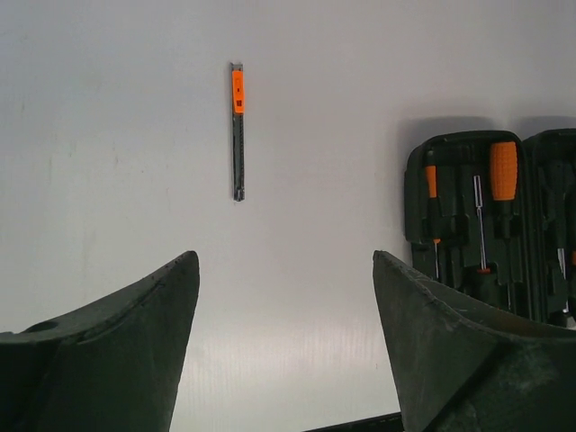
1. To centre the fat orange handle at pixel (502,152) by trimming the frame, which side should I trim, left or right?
left
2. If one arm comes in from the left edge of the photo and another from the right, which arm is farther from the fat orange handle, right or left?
left
